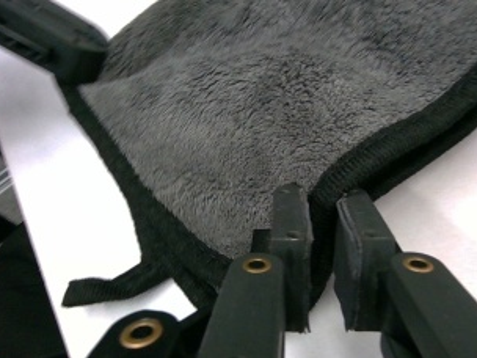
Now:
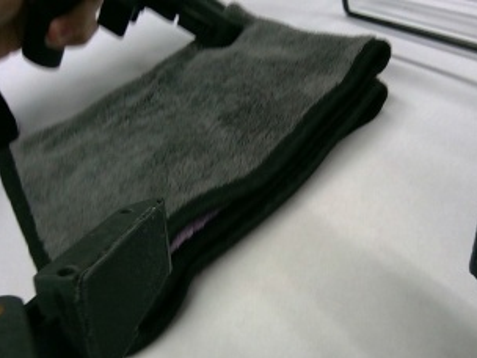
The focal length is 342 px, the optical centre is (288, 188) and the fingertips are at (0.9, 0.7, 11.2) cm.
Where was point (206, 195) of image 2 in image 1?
[377, 135]
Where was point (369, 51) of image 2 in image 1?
out of view
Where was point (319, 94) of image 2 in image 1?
out of view
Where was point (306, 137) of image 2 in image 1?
out of view
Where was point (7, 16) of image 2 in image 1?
out of view
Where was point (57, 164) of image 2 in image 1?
[135, 86]
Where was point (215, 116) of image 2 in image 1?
[358, 37]
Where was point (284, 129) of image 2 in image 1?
[474, 52]
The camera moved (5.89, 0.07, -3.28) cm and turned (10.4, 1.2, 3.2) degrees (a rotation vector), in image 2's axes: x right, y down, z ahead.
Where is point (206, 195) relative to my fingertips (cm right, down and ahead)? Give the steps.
In image 1: (377, 135)
Lens distortion: small
Corrected for the turn = (377, 135) rotated by (-10.4, -1.2, -3.2) degrees = (367, 193)
Parallax in x = 367 - 206 = 161 px
Pixels from centre = 367 - 288 = 79 px
Depth = (focal length * move right - pixels from centre * move ahead) / parallax = (342 * 5.89 - 79 * (-3.28)) / 161 = (2014.38 - (-259.12)) / 161 = 2273.5 / 161 = 14.1 cm
Right of the camera = (x - centre x) * depth / focal length = (206 - 288) * 14.1 / 342 = -3.4 cm
Down from the camera = (y - centre y) * depth / focal length = (195 - 188) * 14.1 / 342 = 0.3 cm
Offset = (right, down, depth) - fingertips = (-3.4, 0.3, 14.1) - (0.9, 0.7, 11.2) = (-4.3, -0.4, 2.9) cm
Between the fingers? no
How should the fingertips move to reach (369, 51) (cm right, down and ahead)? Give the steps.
In image 1: out of view, so can't triangulate
Estimated depth: about 17.1 cm
Right of the camera = (x - centre x) * depth / focal length = (369 - 288) * 17.1 / 342 = 4.1 cm
Down from the camera = (y - centre y) * depth / focal length = (51 - 188) * 17.1 / 342 = -6.9 cm
Offset = (right, down, depth) - fingertips = (4.1, -6.9, 17.1) - (0.9, 0.7, 11.2) = (3.2, -7.6, 5.9) cm
Between the fingers? no
